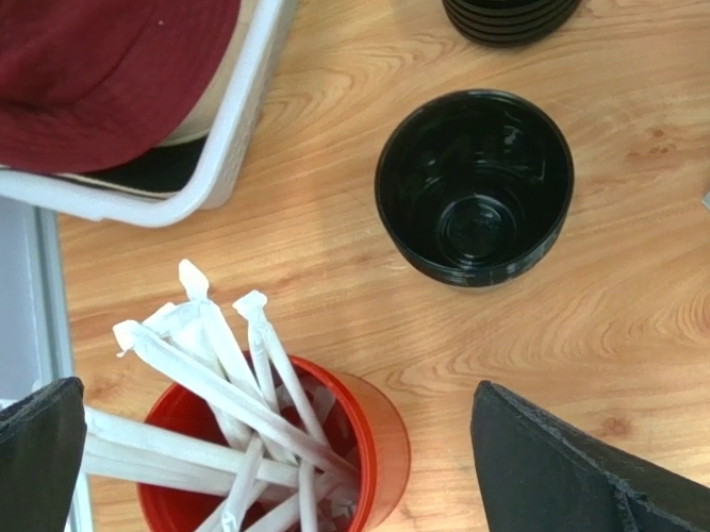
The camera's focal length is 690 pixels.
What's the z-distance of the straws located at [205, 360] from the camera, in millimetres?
281
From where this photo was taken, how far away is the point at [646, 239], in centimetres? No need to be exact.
43
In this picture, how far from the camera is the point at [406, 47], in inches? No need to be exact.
19
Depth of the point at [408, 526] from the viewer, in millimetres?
420
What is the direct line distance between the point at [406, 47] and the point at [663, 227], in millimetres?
203
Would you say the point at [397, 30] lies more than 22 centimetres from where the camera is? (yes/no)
Yes
